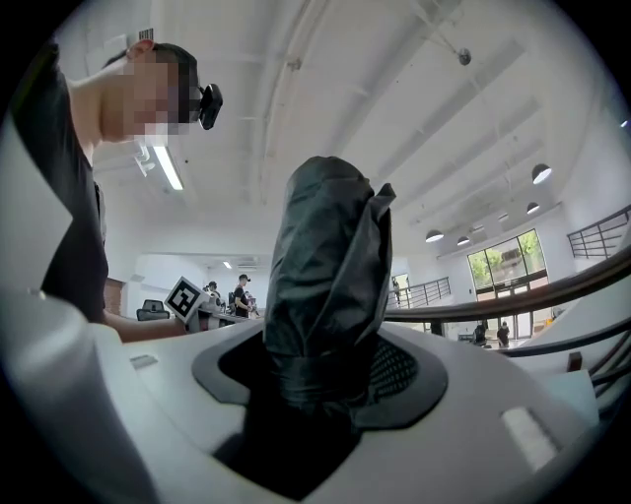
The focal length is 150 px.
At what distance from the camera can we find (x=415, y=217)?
4.81 m

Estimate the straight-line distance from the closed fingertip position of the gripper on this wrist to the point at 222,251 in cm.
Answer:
340.4

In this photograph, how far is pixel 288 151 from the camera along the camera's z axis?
238.5cm

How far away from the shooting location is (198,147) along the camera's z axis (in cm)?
176.5

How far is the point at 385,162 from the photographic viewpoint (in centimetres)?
300.2

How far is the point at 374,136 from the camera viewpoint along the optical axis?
91.86 inches

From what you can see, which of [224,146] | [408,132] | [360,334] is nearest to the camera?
[360,334]

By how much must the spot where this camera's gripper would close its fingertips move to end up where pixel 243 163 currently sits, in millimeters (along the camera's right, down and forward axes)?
(-1399, -1629, 2259)

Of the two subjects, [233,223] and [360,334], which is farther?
[233,223]

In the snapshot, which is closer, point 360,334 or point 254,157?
point 360,334

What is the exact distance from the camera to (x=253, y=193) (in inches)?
122.33

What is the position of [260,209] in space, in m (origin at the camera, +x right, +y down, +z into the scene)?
(-1.419, -0.969, 3.433)

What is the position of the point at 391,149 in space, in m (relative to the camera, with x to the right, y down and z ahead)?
(1.549, -2.121, 2.630)

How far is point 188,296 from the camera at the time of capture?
22.1 cm

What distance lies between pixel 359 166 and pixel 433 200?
281.9 cm

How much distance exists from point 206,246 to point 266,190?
5.798 ft

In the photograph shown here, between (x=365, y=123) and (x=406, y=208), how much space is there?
3.36 metres

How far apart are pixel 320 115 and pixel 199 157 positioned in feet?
7.14

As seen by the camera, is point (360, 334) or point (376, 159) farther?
point (376, 159)

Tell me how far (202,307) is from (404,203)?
5247 millimetres

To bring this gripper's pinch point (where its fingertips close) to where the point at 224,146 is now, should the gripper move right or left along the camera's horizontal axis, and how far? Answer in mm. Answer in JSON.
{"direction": "left", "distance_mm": 1559}

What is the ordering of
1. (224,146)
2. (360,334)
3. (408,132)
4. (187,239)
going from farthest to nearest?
1. (187,239)
2. (408,132)
3. (224,146)
4. (360,334)

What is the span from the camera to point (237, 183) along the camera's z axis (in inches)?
109.14

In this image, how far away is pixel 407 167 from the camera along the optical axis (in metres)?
3.00

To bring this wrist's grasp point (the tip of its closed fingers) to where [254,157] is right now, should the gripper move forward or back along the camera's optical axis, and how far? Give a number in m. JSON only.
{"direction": "forward", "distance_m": 2.082}

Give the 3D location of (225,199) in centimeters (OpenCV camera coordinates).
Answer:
(-222.9, -118.0, 311.0)

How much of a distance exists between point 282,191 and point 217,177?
1.47 meters
